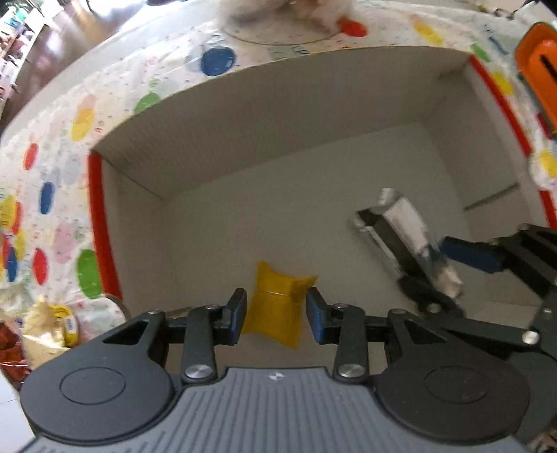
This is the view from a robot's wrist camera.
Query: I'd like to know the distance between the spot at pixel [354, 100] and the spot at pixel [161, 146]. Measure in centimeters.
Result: 14.0 cm
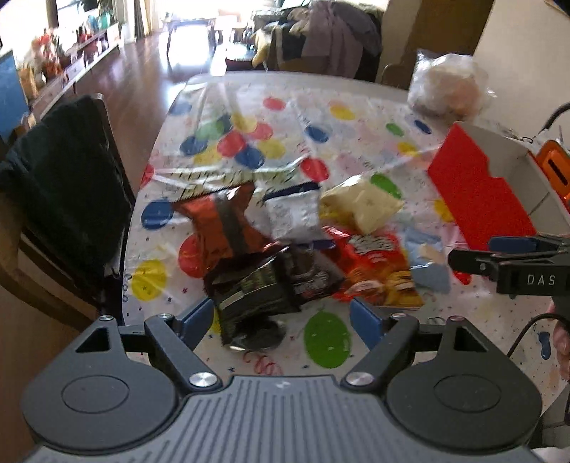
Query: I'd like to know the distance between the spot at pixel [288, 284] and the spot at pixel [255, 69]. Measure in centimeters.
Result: 226.0 cm
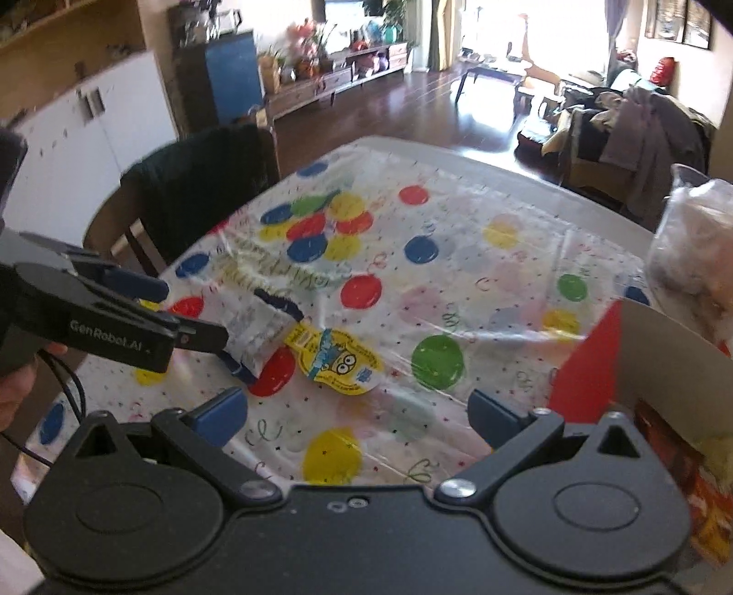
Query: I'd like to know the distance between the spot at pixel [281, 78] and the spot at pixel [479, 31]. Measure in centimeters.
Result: 283.1 cm
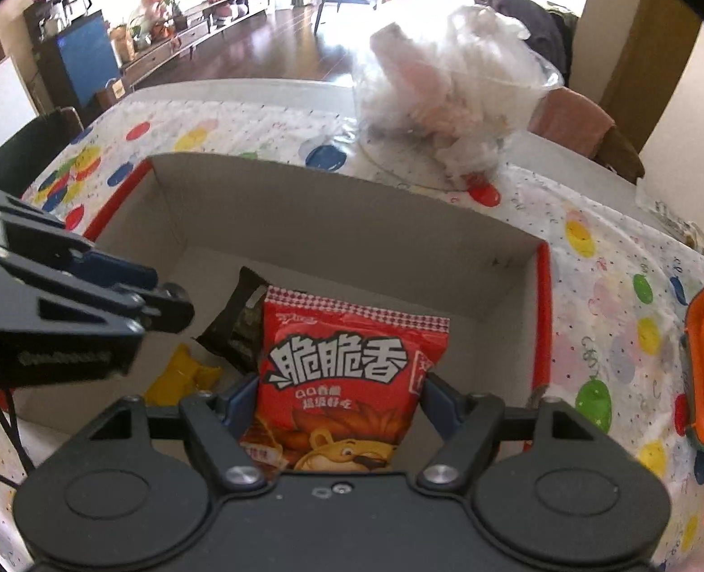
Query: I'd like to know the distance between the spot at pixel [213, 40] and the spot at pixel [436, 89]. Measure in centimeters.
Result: 375.0 cm
